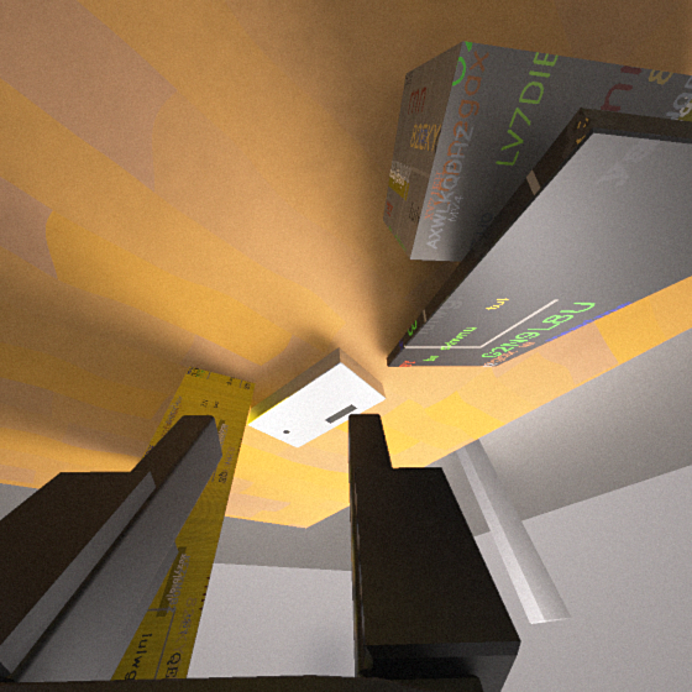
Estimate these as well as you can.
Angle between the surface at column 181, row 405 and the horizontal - 90°
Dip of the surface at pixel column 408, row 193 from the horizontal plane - 90°
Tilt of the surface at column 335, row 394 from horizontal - 0°
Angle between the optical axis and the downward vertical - 41°
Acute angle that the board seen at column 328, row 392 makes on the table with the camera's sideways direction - 40°
